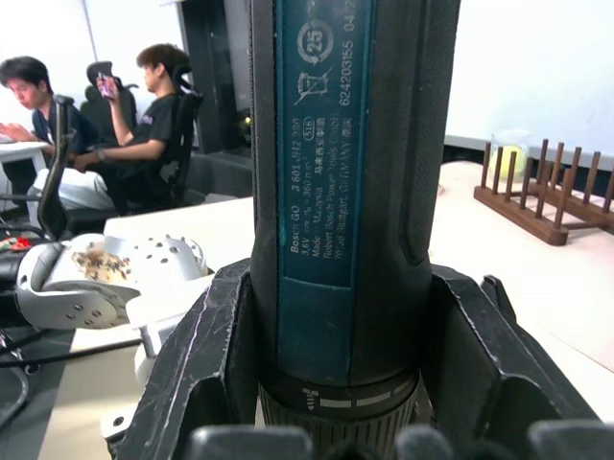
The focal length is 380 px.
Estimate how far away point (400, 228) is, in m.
0.063
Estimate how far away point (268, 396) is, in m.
0.081
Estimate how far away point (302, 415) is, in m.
0.075
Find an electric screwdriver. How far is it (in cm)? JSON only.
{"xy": [352, 74], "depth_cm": 5.7}
